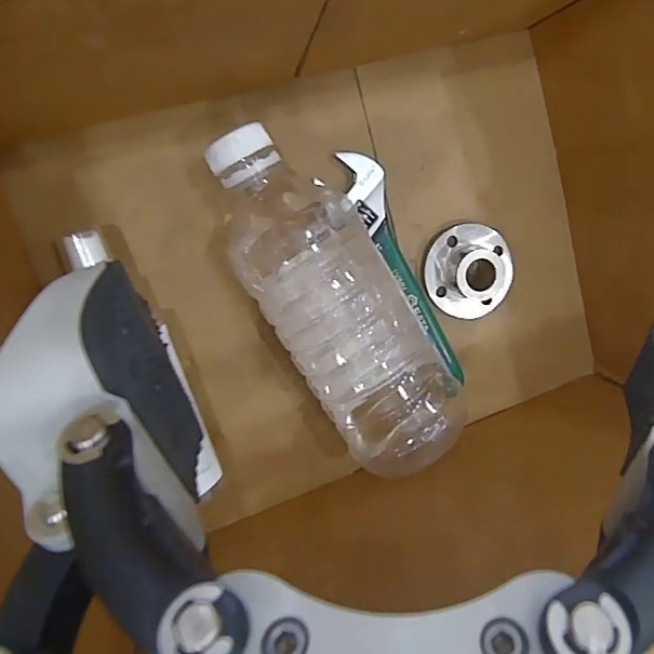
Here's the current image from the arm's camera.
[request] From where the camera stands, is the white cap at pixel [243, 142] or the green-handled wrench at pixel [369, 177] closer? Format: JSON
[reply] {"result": "white cap"}
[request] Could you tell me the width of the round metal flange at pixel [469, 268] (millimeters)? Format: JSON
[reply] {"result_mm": 50}
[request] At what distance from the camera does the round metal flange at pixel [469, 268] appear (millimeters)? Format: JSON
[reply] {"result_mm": 290}
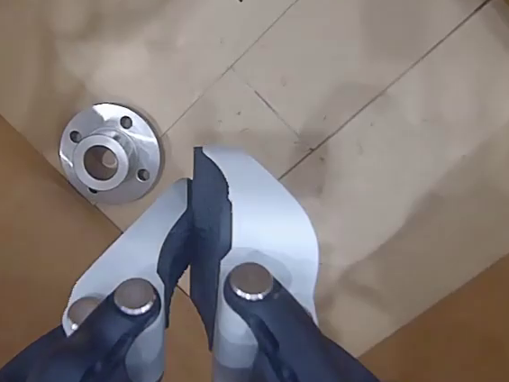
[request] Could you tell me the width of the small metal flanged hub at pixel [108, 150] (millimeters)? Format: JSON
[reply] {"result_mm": 56}
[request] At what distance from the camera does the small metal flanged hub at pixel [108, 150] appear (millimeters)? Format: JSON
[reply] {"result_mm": 241}
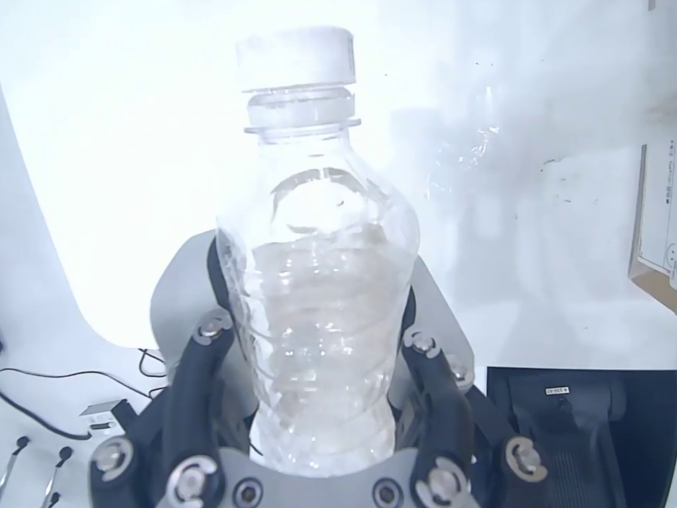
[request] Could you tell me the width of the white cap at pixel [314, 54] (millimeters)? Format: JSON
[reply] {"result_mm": 14}
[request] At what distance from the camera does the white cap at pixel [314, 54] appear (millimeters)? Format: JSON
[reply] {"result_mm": 84}
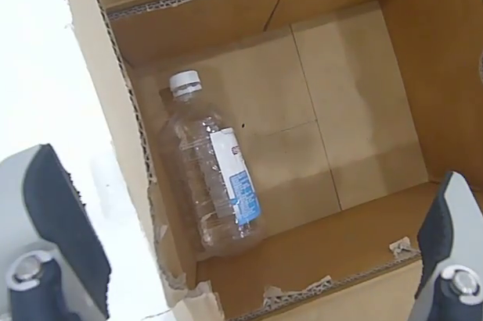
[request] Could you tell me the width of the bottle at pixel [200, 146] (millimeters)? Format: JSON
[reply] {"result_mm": 65}
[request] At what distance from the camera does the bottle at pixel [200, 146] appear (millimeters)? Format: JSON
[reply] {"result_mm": 352}
